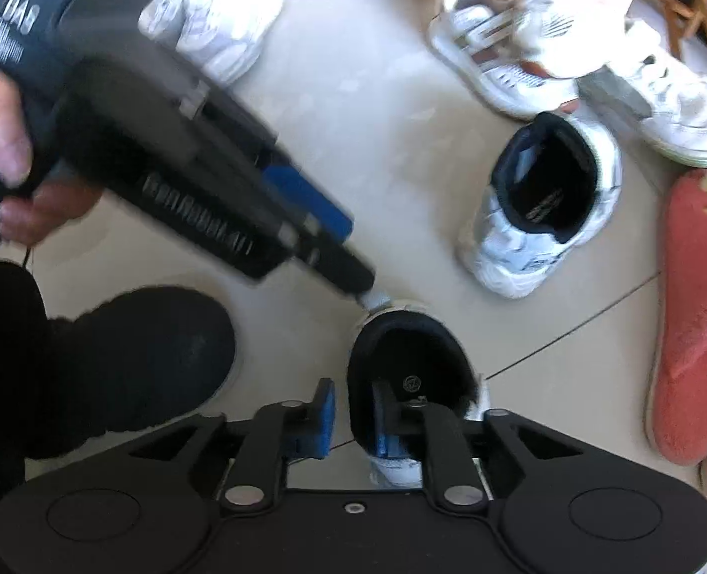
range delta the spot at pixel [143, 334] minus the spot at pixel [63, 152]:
0.155 metres.
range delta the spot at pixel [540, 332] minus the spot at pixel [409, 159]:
-0.054 metres.
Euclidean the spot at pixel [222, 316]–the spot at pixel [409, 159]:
0.178 metres.
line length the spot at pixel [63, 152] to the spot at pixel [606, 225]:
0.304 metres.
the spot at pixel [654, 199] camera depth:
0.226 metres.
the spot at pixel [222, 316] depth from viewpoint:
0.236 metres.
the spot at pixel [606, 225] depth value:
0.229 metres.
